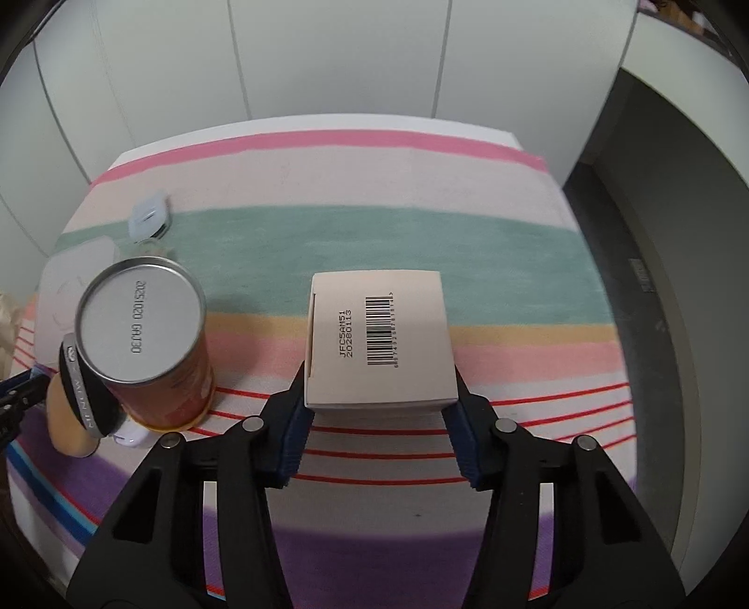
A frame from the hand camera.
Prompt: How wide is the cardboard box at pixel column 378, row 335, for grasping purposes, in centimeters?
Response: About 5.0 cm

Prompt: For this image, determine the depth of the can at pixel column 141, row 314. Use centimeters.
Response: About 7.3 cm

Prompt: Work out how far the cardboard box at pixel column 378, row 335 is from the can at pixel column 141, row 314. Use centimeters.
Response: About 8.3 cm

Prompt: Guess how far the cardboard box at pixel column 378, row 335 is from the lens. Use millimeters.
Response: About 98 mm

